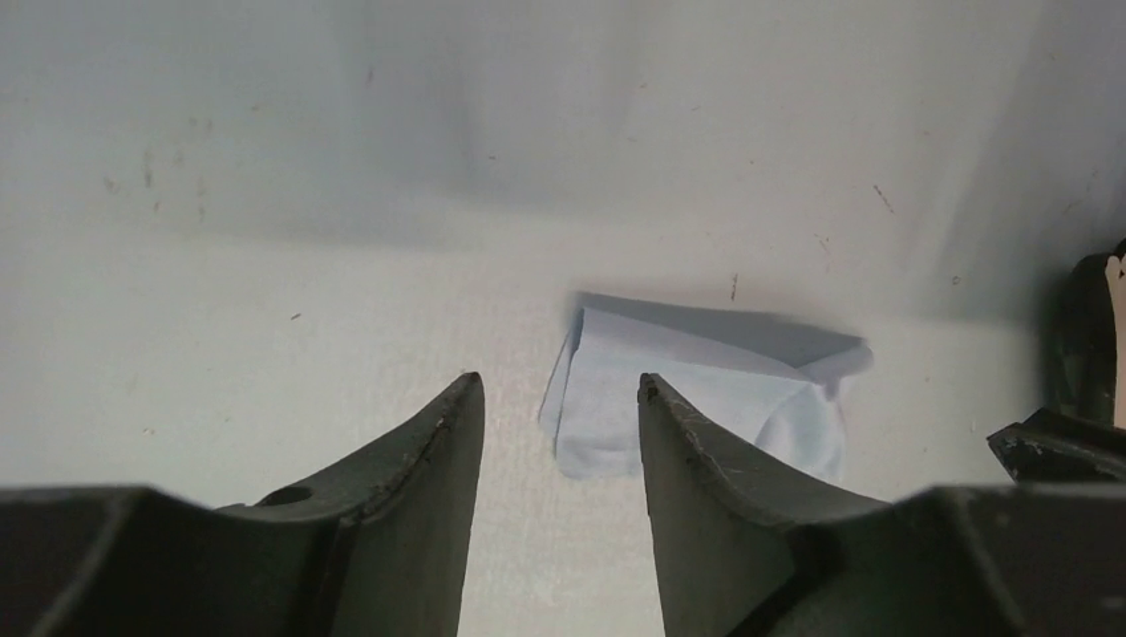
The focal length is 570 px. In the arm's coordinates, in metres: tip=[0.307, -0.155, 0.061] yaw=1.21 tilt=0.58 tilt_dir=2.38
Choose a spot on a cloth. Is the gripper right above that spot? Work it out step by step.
Cloth: at (760, 368)
Where the gripper would land: (522, 320)
Error right in the picture ≈ 0.097 m
Error up in the picture ≈ -0.030 m
Picture right, in the arm's axes = (cos(yaw), sin(yaw)) = (cos(1.21), sin(1.21)) = (0.353, 0.936)
Picture up, in the arm's axes = (-sin(yaw), cos(yaw)) = (-0.936, 0.353)
Move = error right · picture right + error up · picture up = 0.097 · (0.353, 0.936) + (-0.030) · (-0.936, 0.353) = (0.062, 0.080) m
Target = tip + move = (0.307, -0.155) + (0.062, 0.080) = (0.369, -0.075) m
Length of the move = √(0.062² + 0.080²) = 0.101 m
Lined up (within 0.02 m)? 0.101 ≥ 0.02, so no
